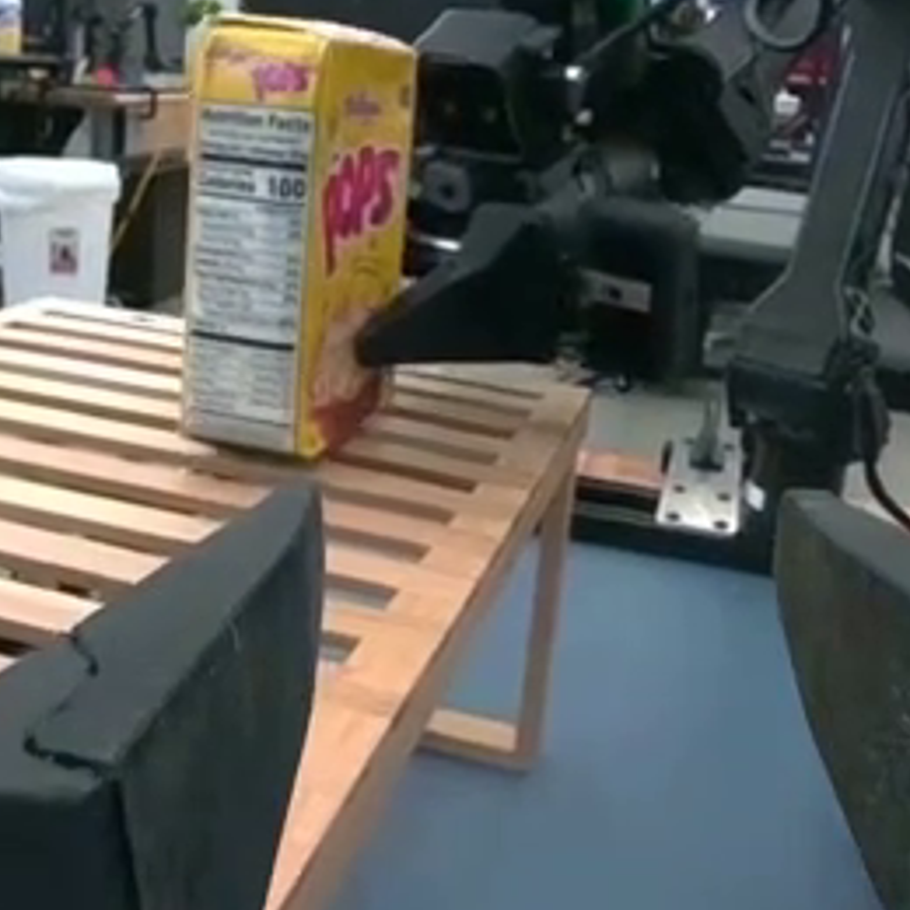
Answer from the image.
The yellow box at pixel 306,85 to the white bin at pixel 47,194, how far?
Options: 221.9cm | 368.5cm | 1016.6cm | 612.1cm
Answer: 368.5cm
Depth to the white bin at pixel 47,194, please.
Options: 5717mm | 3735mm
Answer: 3735mm
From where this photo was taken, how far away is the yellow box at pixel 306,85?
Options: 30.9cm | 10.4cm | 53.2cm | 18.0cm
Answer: 30.9cm
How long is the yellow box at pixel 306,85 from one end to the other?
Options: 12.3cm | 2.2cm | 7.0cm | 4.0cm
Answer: 12.3cm
